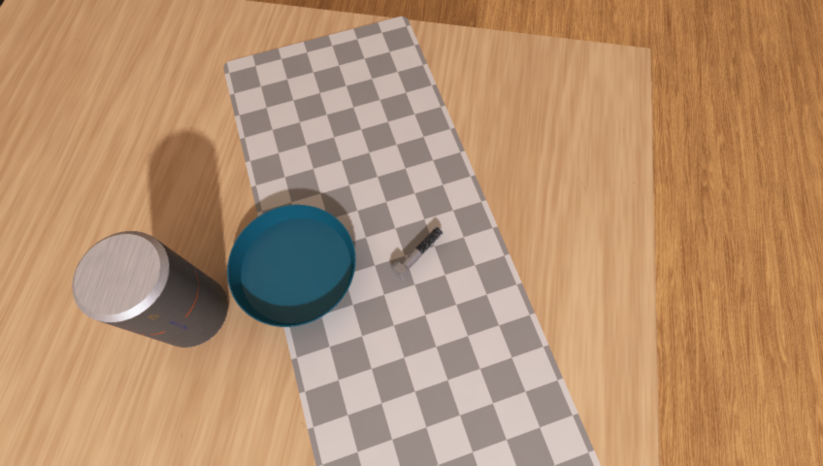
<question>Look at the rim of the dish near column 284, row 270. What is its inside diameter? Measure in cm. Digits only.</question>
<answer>11.4</answer>
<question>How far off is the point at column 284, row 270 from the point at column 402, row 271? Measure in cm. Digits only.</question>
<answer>11.1</answer>
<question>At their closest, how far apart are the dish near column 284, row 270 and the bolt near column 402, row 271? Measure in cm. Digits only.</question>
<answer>3.3</answer>
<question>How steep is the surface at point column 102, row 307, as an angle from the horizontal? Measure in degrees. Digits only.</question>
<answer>0</answer>
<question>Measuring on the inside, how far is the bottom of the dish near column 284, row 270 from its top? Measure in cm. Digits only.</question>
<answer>1.7</answer>
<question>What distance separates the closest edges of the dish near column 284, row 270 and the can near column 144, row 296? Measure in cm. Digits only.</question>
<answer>0.9</answer>
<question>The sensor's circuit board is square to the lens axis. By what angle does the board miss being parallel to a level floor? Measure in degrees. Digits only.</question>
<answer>22</answer>
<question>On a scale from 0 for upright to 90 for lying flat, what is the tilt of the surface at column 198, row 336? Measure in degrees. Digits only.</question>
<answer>0</answer>
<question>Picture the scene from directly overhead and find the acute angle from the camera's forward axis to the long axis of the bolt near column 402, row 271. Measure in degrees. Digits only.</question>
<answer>44</answer>
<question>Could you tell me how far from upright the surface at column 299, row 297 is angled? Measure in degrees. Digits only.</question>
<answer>90</answer>
